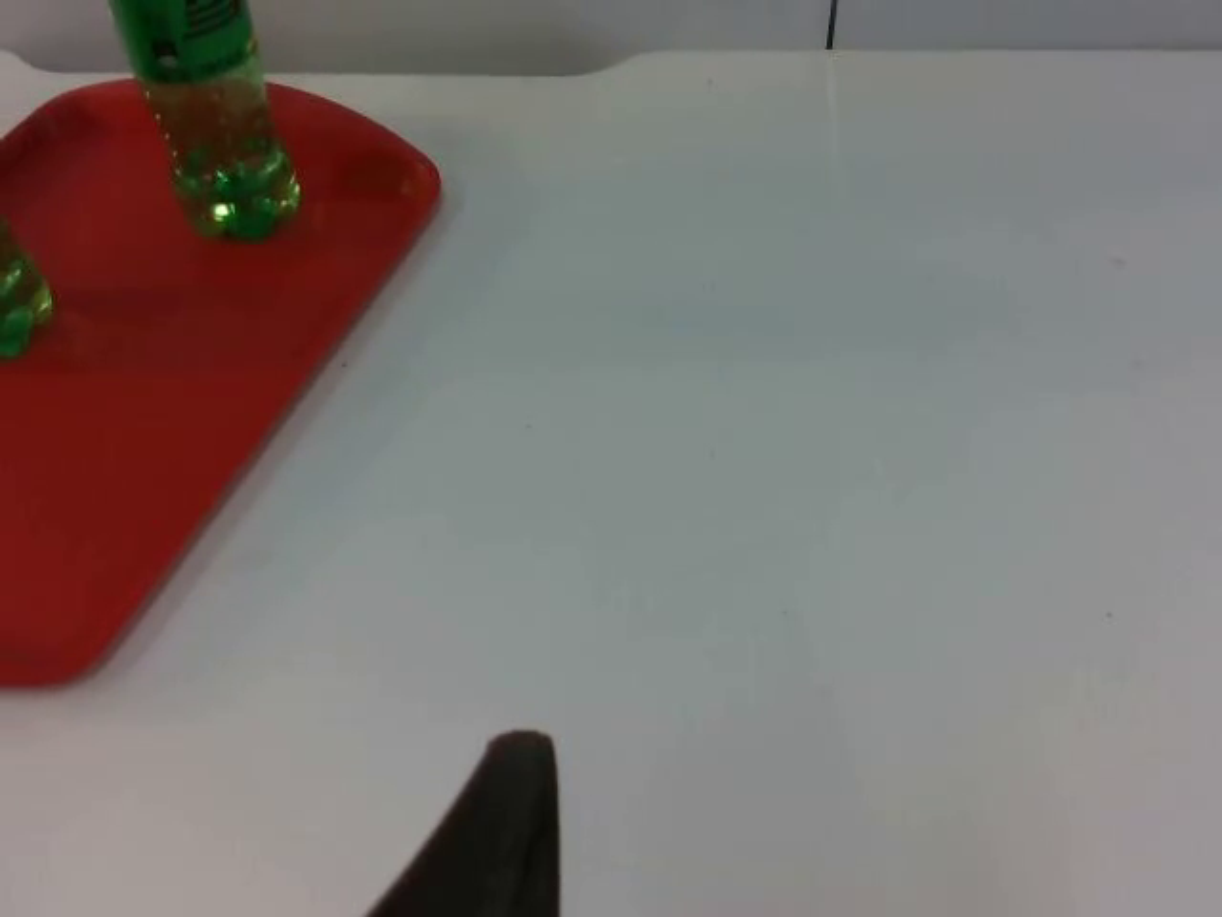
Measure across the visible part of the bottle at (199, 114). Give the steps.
Physical span ≈ 5.4 cm
Edge pixels: (159, 127), (267, 95)
Apparent span = sqrt((267 - 159)^2 + (127 - 95)^2) = 113 px
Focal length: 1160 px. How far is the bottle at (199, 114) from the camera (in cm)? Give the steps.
Depth = focal length * physical span / apparent span = 1160 * 5.4 / 113 = 55.4 cm
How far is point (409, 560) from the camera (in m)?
0.486
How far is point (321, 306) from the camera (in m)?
0.582
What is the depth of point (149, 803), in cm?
42.1
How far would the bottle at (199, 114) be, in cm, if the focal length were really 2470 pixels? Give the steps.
Depth = focal length * physical span / apparent span = 2470 * 5.4 / 113 = 118.0 cm
